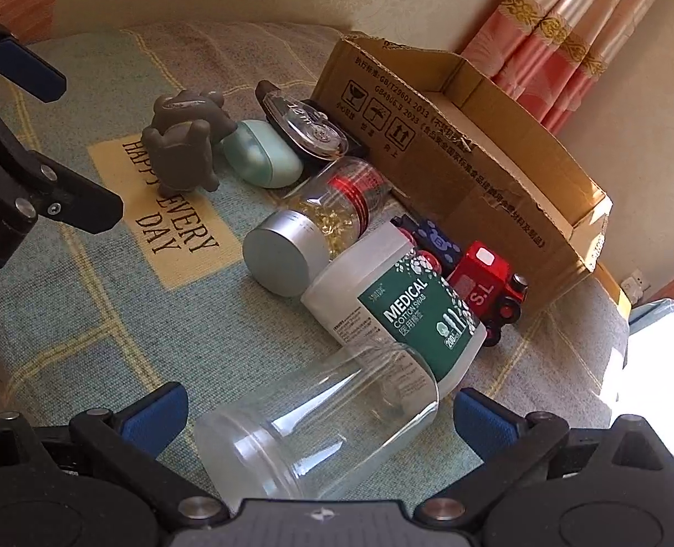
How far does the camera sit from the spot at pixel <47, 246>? Approximately 17.1 cm
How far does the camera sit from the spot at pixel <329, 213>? Approximately 21.3 cm
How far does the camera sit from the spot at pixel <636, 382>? Approximately 81.8 cm
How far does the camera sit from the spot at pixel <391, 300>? Approximately 19.1 cm
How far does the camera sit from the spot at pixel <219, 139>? Approximately 24.0 cm
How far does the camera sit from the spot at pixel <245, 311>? Approximately 20.5 cm
